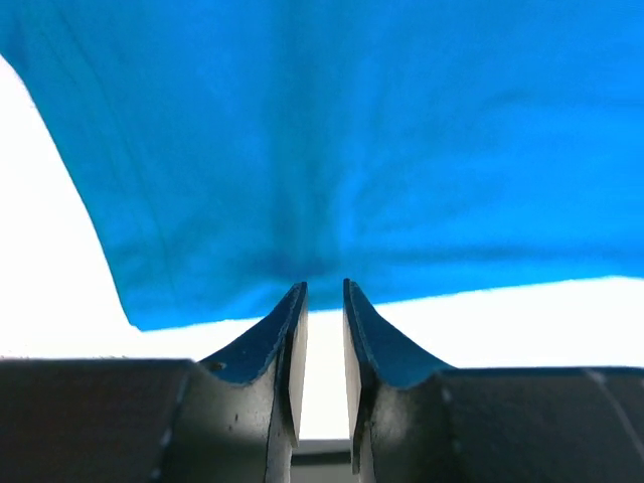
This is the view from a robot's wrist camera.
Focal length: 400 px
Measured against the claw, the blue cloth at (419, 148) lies right.
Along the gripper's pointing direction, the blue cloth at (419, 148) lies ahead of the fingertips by 35 mm.
